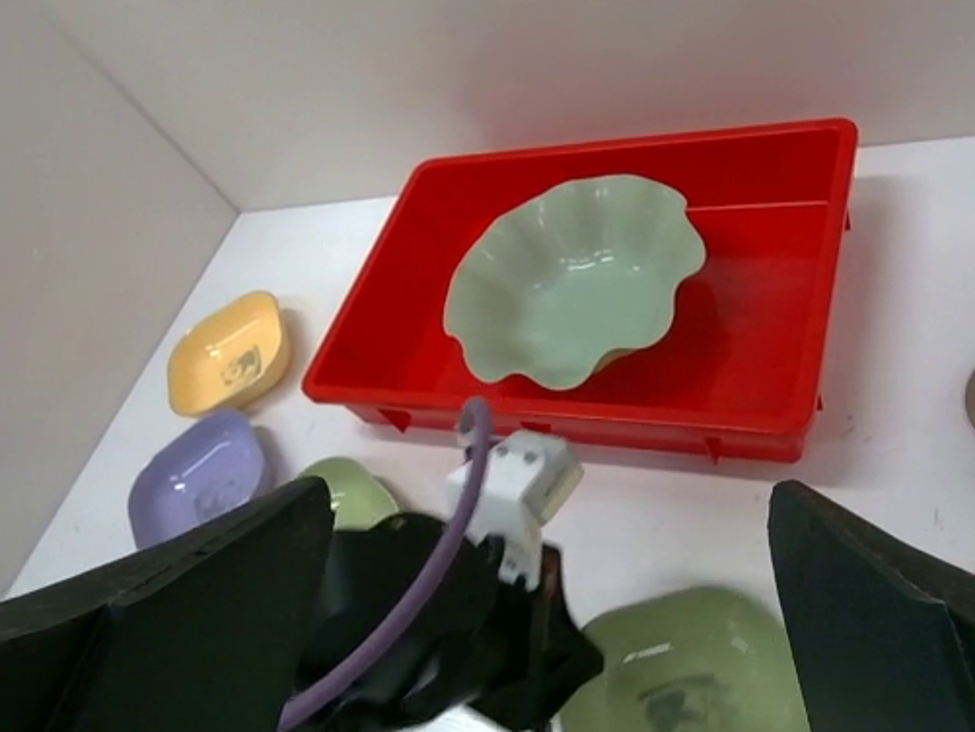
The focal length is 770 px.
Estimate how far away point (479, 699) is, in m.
0.397
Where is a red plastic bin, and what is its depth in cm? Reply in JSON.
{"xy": [724, 388], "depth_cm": 59.3}
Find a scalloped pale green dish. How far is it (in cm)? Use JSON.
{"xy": [565, 287], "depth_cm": 69.9}
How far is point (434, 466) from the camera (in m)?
0.661
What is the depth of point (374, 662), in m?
0.284
